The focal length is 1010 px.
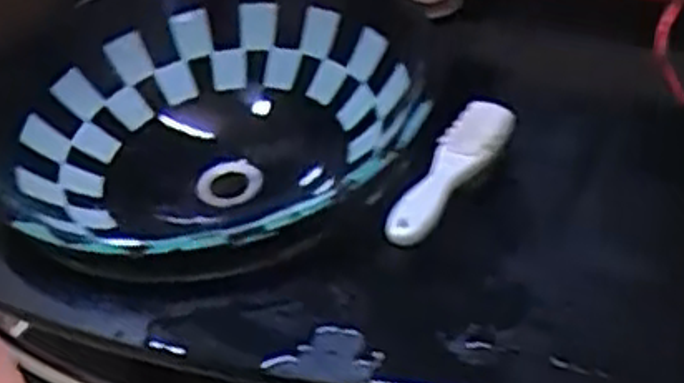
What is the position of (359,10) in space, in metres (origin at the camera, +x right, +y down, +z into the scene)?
(0.018, -0.187, 1.035)

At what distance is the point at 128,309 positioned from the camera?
0.74 meters

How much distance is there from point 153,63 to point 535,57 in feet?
1.34

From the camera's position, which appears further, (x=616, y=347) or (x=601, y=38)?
(x=601, y=38)

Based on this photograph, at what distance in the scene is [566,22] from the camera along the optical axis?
105.4 cm

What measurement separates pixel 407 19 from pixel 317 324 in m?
0.42

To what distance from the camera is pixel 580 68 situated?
3.554 ft

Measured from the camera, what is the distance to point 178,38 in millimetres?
1003

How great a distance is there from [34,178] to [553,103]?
0.57m

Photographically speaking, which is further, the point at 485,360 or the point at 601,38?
the point at 601,38

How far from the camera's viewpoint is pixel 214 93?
1006 mm

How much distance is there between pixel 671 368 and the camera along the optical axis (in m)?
0.64

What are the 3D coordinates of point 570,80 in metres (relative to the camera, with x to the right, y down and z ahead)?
(0.246, -0.120, 1.094)

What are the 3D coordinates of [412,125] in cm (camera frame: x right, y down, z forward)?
(5.8, -5.5, 83.3)

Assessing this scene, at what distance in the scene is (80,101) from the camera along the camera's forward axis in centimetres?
97.6

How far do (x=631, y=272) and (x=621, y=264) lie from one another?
0.035 ft

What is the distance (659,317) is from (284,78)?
0.50m

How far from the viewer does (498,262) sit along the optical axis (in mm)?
734

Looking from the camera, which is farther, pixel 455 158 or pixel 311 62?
pixel 311 62

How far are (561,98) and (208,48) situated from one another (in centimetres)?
39.0

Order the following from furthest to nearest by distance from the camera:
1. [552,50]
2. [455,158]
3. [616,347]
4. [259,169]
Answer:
[552,50] → [259,169] → [455,158] → [616,347]

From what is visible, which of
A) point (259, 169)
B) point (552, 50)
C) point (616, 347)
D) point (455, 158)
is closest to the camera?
point (616, 347)

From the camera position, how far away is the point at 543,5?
1.05 m
